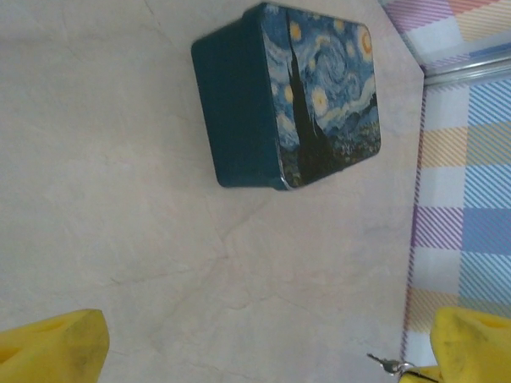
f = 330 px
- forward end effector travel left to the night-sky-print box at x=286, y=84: 18 cm
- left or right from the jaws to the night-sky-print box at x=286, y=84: right
